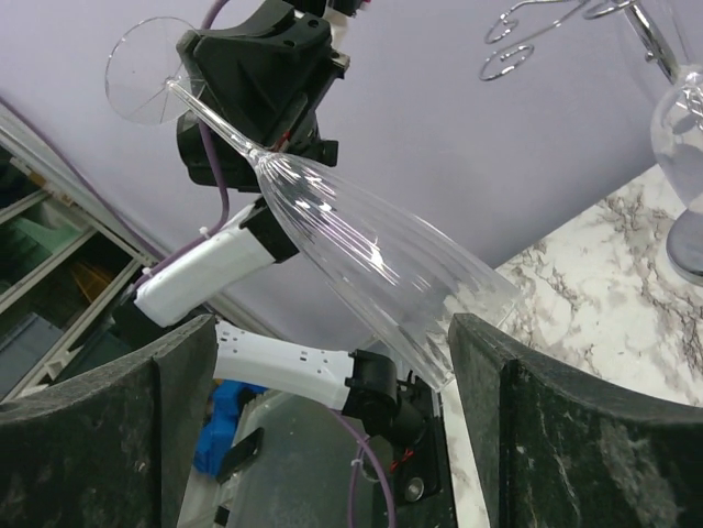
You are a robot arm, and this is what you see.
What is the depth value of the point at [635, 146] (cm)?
66.7 cm
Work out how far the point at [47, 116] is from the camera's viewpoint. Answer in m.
0.692 m
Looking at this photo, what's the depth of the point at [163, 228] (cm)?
79.0 cm
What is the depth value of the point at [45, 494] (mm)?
64 mm
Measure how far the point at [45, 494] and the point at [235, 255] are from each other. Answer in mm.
401 mm
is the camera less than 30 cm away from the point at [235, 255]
No
